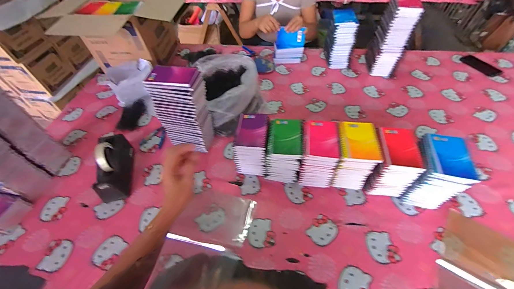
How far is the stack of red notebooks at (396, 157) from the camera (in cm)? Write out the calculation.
Opposite edges: (394, 128), (394, 197)
Physical size ~ 20.0 cm
Size in pixels = 197 - 128 = 69 px
Focal length ~ 220 px
Distance = focal length * physical size / size in pixels = 220 * 20.0 / 69 = 63.8 cm
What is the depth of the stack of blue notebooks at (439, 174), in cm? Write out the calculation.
Opposite edges: (463, 139), (403, 203)
Physical size ~ 24.2 cm
Size in pixels = sqrt((463 - 403)**2 + (203 - 139)**2) = 88 px
Distance = focal length * physical size / size in pixels = 220 * 24.2 / 88 = 60.5 cm
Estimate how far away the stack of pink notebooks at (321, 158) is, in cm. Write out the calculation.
Opposite edges: (323, 120), (316, 187)
Physical size ~ 20.2 cm
Size in pixels = sqrt((323 - 316)**2 + (187 - 120)**2) = 67 px
Distance = focal length * physical size / size in pixels = 220 * 20.2 / 67 = 66.3 cm
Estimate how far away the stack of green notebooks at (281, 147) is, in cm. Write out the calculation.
Opposite edges: (287, 119), (283, 182)
Physical size ~ 19.6 cm
Size in pixels = sqrt((287 - 283)**2 + (182 - 119)**2) = 63 px
Distance = focal length * physical size / size in pixels = 220 * 19.6 / 63 = 68.4 cm
